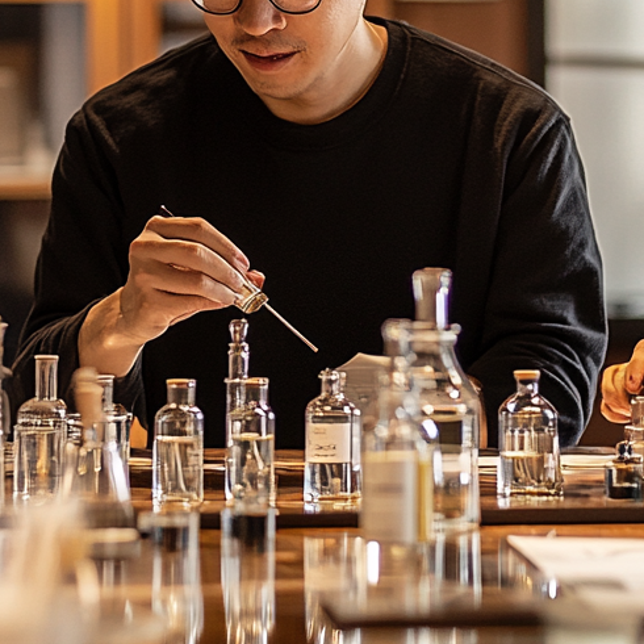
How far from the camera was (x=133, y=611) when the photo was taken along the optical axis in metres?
1.19

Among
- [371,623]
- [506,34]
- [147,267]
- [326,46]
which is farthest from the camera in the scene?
[506,34]

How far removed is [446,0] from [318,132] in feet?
5.11

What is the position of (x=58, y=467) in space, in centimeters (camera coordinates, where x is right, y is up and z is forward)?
(-26, -14, 164)

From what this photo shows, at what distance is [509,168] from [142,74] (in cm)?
58

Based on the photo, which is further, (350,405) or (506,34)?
(506,34)

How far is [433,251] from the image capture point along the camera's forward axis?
2.35 m

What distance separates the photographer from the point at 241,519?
1.48 m

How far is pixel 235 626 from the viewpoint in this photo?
1175mm

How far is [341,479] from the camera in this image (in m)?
1.66

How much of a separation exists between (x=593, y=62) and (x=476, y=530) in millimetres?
2557

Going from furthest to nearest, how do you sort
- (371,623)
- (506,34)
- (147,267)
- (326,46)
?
(506,34), (326,46), (147,267), (371,623)

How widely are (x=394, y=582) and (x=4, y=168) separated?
2581 millimetres

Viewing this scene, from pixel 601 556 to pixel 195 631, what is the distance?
399mm

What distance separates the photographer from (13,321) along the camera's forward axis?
12.0ft

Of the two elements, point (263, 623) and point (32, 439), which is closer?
point (263, 623)

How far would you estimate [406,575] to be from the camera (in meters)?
1.32

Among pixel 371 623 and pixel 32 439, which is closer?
pixel 371 623

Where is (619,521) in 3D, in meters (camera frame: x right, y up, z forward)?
(0.28, -0.19, 1.60)

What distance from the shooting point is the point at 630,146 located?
395 centimetres

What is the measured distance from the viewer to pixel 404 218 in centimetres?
236

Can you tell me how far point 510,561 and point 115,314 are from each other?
2.49 ft

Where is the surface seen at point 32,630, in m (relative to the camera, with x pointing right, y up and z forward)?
(-0.13, -0.14, 0.78)
